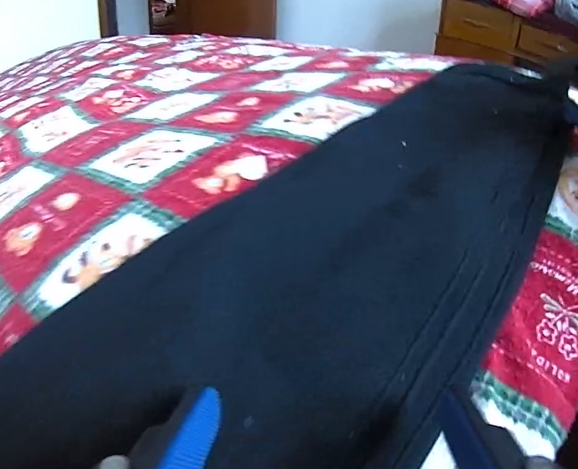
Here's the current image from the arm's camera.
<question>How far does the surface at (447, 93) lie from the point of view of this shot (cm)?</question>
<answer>26.1 centimeters</answer>
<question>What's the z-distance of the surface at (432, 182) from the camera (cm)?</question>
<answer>20.3 centimeters</answer>
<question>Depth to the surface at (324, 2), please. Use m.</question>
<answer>2.112 meters</answer>
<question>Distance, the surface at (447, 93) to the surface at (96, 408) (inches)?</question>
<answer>11.6 inches</answer>
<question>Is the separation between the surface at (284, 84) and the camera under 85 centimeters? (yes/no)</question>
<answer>Yes</answer>
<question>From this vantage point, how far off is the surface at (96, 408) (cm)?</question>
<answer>11.7 centimeters</answer>
